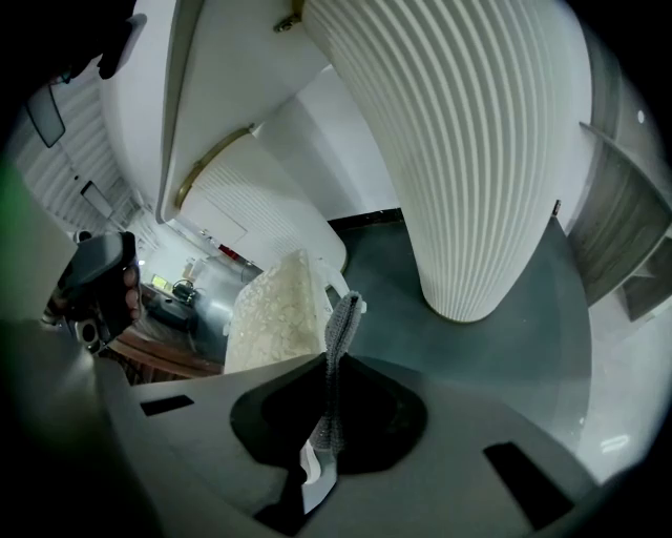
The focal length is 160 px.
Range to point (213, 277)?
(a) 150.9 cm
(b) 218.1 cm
(b)
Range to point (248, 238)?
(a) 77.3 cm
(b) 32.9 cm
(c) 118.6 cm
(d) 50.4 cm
(d)
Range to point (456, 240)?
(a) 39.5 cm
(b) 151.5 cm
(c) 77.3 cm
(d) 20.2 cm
(d)
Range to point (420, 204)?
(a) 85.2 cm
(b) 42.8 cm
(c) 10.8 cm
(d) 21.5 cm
(d)
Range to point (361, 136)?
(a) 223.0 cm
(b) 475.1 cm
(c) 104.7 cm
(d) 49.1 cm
(d)
